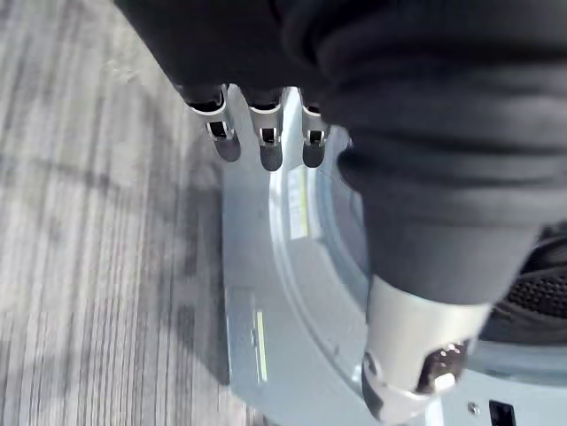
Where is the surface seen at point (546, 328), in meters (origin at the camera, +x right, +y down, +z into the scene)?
(0.152, 0.064, 0.156)

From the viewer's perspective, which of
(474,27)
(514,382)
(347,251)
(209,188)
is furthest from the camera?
(209,188)

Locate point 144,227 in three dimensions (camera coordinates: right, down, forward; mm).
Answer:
(-242, 10, 437)

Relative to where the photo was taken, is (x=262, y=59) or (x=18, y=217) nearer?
(x=262, y=59)

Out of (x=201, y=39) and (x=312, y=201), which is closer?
(x=201, y=39)

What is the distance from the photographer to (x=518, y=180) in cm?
4.1

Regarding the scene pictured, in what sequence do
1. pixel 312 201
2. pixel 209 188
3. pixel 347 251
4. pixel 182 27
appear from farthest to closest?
pixel 209 188 > pixel 312 201 > pixel 347 251 > pixel 182 27

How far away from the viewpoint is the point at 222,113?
132 mm

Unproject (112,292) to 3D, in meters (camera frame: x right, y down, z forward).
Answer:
(-0.267, 0.106, 0.396)

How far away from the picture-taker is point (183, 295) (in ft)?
1.499

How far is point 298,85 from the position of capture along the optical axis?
0.079 m

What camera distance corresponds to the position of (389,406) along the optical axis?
65 mm

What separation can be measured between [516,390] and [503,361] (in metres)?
0.016

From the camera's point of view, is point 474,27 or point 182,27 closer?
point 474,27

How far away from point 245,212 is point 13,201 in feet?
1.003

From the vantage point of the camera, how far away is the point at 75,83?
40.9 centimetres

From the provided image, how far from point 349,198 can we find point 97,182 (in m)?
0.384

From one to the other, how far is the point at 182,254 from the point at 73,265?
149 millimetres

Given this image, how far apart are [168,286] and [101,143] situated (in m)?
0.252

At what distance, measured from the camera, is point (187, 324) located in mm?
451

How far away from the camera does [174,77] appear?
8.9cm

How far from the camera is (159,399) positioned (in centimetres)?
40.8

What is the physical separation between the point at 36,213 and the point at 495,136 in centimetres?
49.3
